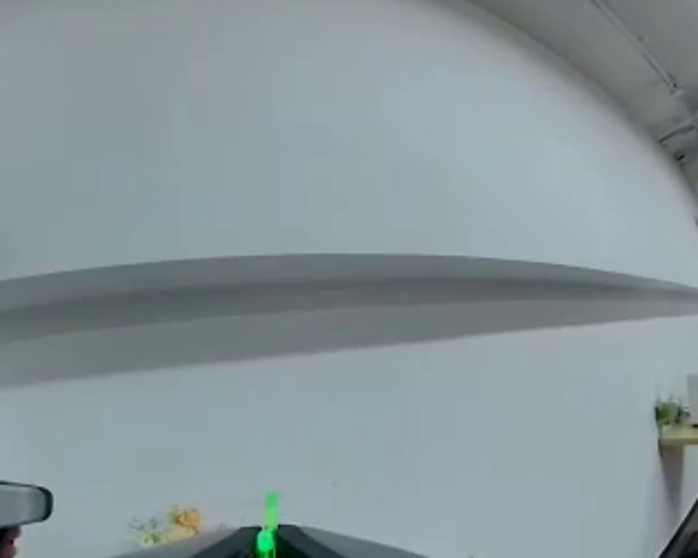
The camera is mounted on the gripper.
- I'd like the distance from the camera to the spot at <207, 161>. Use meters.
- It's roughly 0.594 m from the lens.
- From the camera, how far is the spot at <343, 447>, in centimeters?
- Estimated at 65.3 cm.
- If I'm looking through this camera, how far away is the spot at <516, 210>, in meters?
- Approximately 0.953 m.
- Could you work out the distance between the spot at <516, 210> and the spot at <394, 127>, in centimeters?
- The distance is about 40.3 cm.
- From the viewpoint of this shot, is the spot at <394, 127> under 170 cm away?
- yes
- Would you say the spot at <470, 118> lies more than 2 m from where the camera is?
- no
